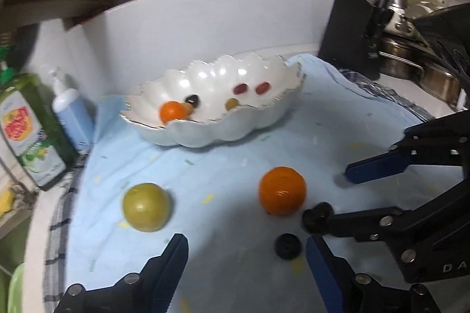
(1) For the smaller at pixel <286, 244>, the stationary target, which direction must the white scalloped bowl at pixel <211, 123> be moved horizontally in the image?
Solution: right
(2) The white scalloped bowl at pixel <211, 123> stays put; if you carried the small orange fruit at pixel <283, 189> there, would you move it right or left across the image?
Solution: left
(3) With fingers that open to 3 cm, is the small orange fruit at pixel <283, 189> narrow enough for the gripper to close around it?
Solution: no
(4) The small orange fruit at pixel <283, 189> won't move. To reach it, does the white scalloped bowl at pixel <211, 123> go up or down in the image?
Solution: down
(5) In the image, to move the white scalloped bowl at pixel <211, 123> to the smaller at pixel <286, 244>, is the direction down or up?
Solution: down
